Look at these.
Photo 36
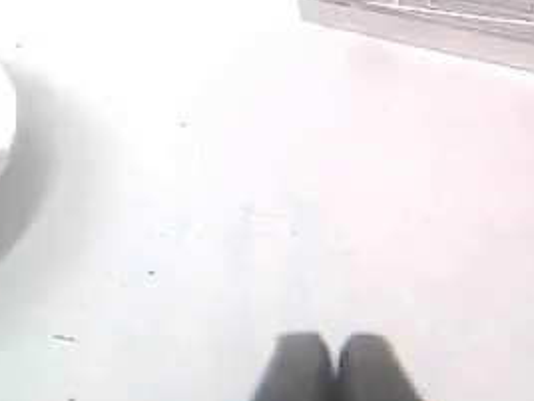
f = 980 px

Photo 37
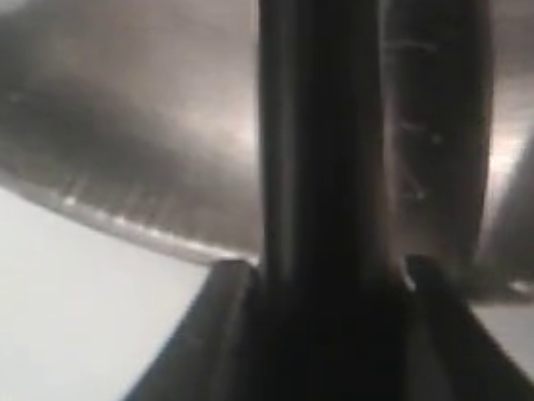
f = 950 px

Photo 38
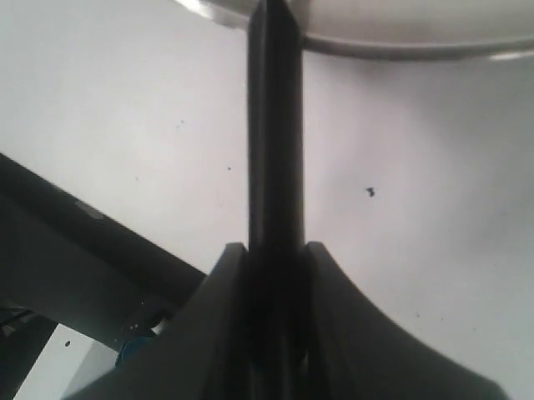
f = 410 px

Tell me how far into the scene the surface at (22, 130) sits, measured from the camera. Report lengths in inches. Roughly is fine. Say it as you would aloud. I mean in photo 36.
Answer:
eighteen inches
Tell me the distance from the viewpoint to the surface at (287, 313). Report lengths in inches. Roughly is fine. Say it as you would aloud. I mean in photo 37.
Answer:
four inches
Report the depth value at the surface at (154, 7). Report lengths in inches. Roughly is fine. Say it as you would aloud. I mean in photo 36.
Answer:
twenty-two inches
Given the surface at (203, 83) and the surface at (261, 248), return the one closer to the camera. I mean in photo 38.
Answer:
the surface at (261, 248)
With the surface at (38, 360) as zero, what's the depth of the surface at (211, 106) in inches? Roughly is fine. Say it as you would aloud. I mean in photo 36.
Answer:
five inches
